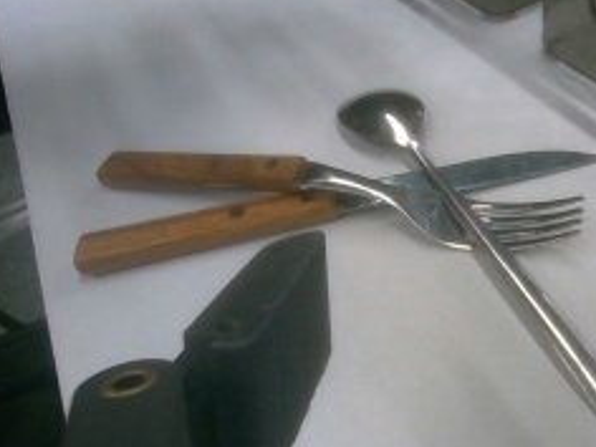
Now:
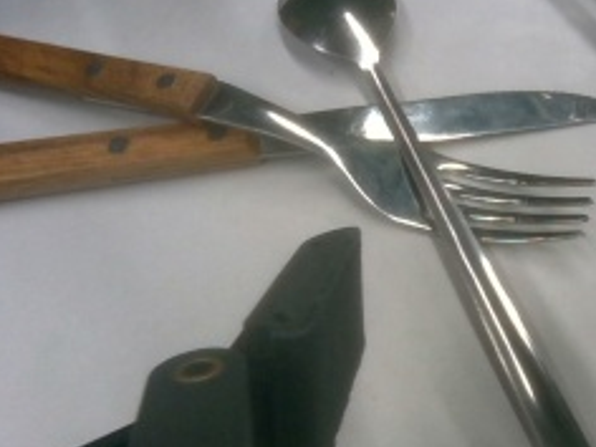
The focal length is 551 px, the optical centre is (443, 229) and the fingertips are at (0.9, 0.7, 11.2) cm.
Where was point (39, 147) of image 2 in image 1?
[179, 219]
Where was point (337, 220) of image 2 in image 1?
[400, 252]
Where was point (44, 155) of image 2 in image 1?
[183, 224]
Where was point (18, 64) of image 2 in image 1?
[158, 167]
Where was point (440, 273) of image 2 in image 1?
[482, 279]
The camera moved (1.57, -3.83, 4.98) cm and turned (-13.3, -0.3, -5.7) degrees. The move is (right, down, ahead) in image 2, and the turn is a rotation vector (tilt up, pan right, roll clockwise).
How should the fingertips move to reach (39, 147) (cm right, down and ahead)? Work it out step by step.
In image 1: (179, 219)
Lens distortion: small
With the camera's turn undone = (179, 219) rotated by (13.3, 0.3, 5.7) degrees = (182, 61)
Parallax in x = 182 − 39 = 143 px
Pixels from centre = 182 − 443 = -261 px
Depth = (focal length × move right − pixels from centre × move ahead) ÷ parallax = (551 × 1.57 − (-261) × 4.98) ÷ 143 = (865.07 − (-1299.78)) ÷ 143 = 2164.85 ÷ 143 = 15.1 cm
Right of the camera = (x − centre x) × depth ÷ focal length = (39 − 443) × 15.1 ÷ 551 = -11.1 cm
Down from the camera = (y − centre y) × depth ÷ focal length = (147 − 229) × 15.1 ÷ 551 = -2.2 cm
Offset = (right, down, depth) − fingertips = (-11.1, -2.2, 15.1) − (0.9, 0.7, 11.2) = (-12.0, -2.9, 3.9) cm
Between the fingers? no
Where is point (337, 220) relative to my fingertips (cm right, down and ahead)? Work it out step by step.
In image 1: (400, 252)
Lens distortion: small
With the camera's turn undone = (400, 252) rotated by (13.3, 0.3, 5.7) degrees = (406, 119)
Parallax in y = 119 − 220 = -101 px
Pixels from centre = 119 − 229 = -110 px
Depth = (focal length × move down − pixels from centre × move ahead) ÷ parallax = (551 × (-3.83) − (-110) × 4.98) ÷ (-101) = (-2110.33 − (-547.8)) ÷ (-101) = -1562.53 ÷ (-101) = 15.5 cm
Right of the camera = (x − centre x) × depth ÷ focal length = (337 − 443) × 15.5 ÷ 551 = -3.0 cm
Down from the camera = (y − centre y) × depth ÷ focal length = (220 − 229) × 15.5 ÷ 551 = -0.3 cm
Offset = (right, down, depth) − fingertips = (-3.0, -0.3, 15.5) − (0.9, 0.7, 11.2) = (-3.9, -1.0, 4.3) cm
Between the fingers? no
